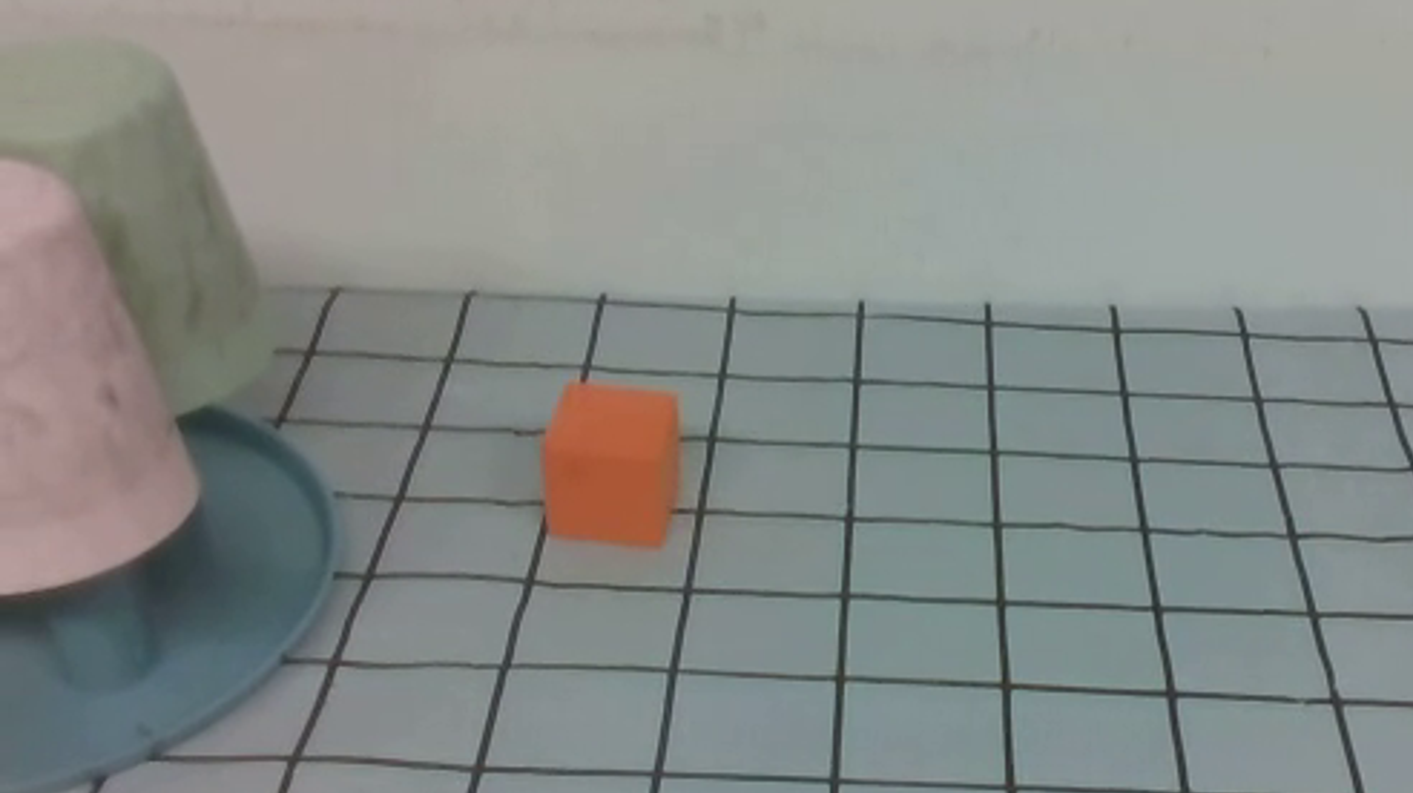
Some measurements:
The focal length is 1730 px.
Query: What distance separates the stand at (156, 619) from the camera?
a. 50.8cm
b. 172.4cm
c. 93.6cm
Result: a
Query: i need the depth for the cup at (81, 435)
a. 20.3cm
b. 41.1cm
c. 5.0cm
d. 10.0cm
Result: b
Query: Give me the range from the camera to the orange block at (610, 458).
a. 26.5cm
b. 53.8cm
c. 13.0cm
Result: b
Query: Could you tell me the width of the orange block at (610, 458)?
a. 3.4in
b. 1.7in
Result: b
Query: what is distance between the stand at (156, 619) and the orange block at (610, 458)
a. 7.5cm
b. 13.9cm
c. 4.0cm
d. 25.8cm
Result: b
